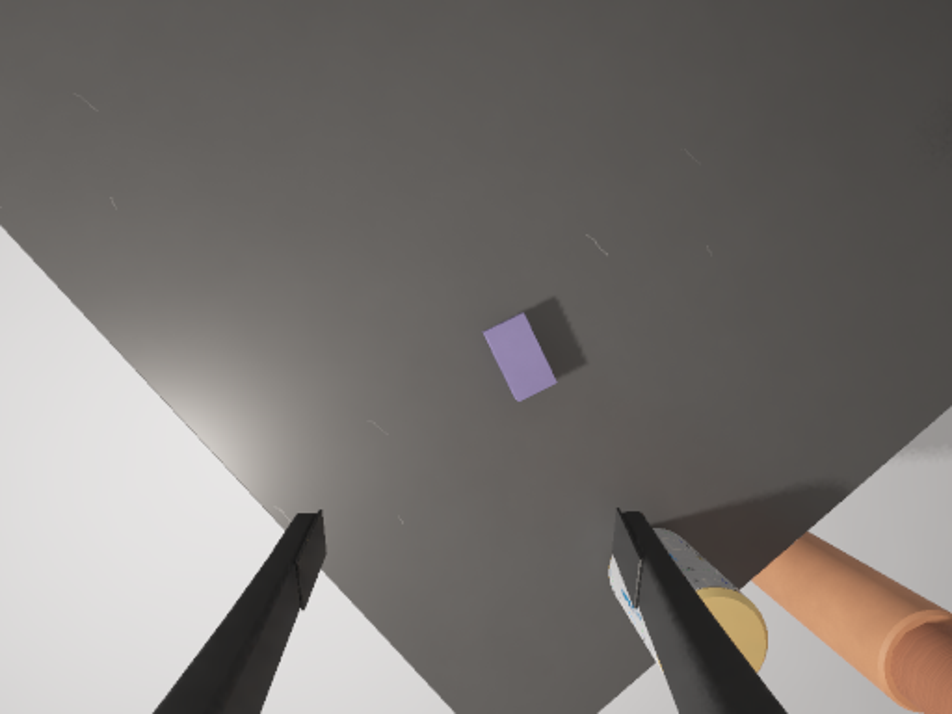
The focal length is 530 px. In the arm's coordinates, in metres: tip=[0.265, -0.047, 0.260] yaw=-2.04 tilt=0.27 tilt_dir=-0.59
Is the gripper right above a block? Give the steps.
Block: at (519, 356)
Where the gripper would land: (457, 390)
Gap right in the image ≈ 0.047 m
Gap up in the image ≈ 0.029 m
Image right, in the arm's axes = (cos(yaw), sin(yaw)) = (cos(-2.04), sin(-2.04)) = (-0.452, -0.892)
Image up, in the arm's axes = (-sin(yaw), cos(yaw)) = (0.892, -0.452)
Move = gap right × image right + gap up × image up = 0.047 × (-0.452, -0.892) + 0.029 × (0.892, -0.452) = (0.005, -0.055) m
Goal = tip + move = (0.265, -0.047) + (0.005, -0.055) = (0.270, -0.102) m
Distance to move = √(0.005² + (-0.055)²) = 0.055 m
Lined up (within 0.02 m)? 0.055 ≥ 0.02, so no
